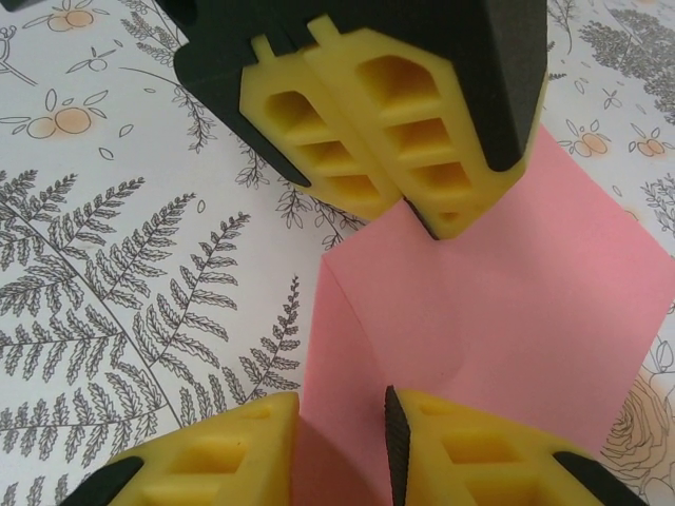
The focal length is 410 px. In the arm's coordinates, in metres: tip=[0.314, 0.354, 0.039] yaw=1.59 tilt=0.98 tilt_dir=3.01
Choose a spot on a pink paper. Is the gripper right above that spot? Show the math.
Pink paper: pixel (525, 318)
Spot straight below the gripper: (345, 409)
Error right in the image ≈ 0.054 m
Error up in the image ≈ 0.026 m
Image right, in the arm's axes = (cos(yaw), sin(yaw)) = (cos(1.59), sin(1.59)) = (-0.019, 1.000)
Image up, in the arm's axes = (-sin(yaw), cos(yaw)) = (-1.000, -0.019)
Move = error right * image right + error up * image up = 0.054 * (-0.019, 1.000) + 0.026 * (-1.000, -0.019) = (-0.027, 0.054) m
New position = tip + move = (0.314, 0.354) + (-0.027, 0.054) = (0.287, 0.408) m
Distance to move = sqrt((-0.027)^2 + 0.054^2) = 0.060 m
Lined up (within 0.02 m)? 0.060 >= 0.02, so no
